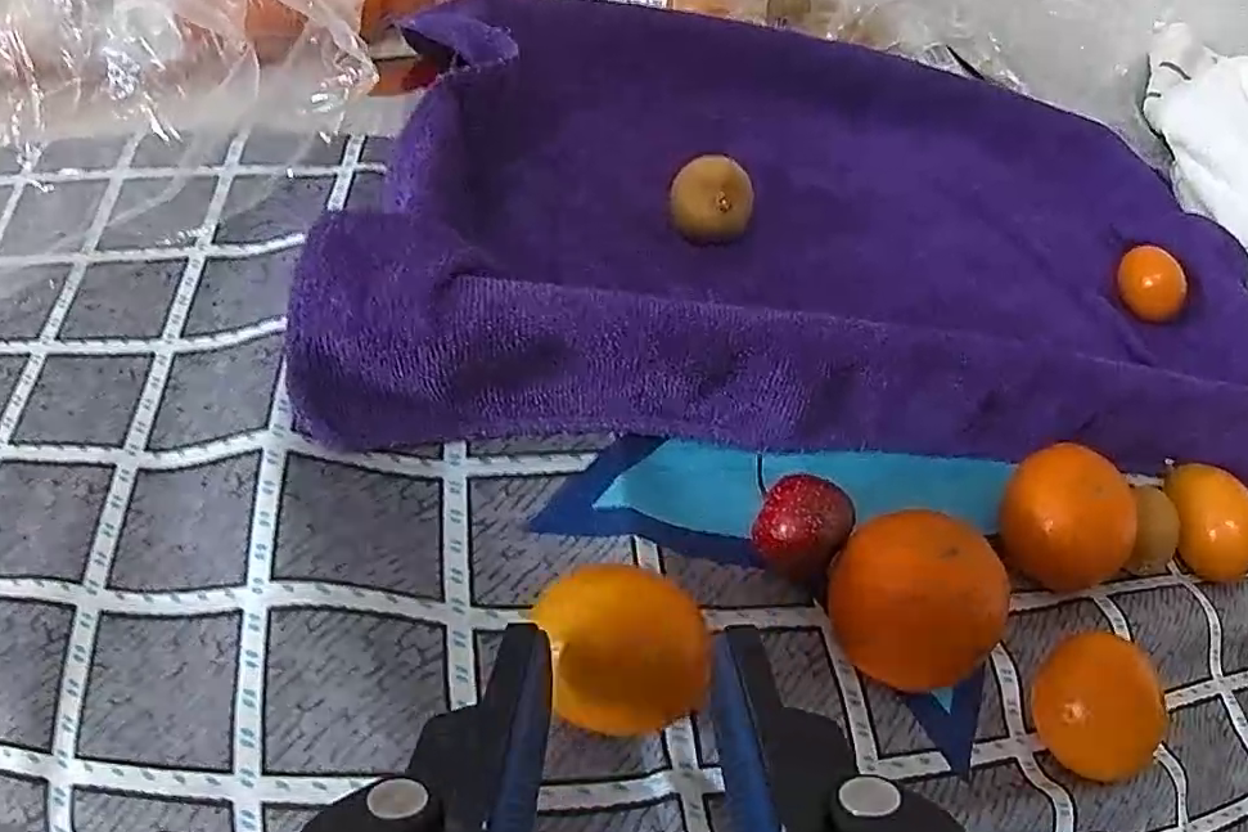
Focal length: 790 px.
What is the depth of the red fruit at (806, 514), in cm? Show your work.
Physical size ≈ 2.3 cm
Opposite edges: (774, 570), (827, 481)
Apparent size = √((827 - 774)² + (570 - 481)²) = 104 px
Distance = focal length × physical size / apparent size = 790 × 2.3 / 104 = 17.5 cm
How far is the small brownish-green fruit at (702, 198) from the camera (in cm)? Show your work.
Physical size ≈ 2.5 cm
Opposite edges: (670, 198), (752, 198)
Apparent size = 752 - 670 = 82 px
Distance = focal length × physical size / apparent size = 790 × 2.5 / 82 = 24.1 cm
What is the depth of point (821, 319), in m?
0.179
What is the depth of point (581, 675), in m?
0.128
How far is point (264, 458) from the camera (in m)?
0.164
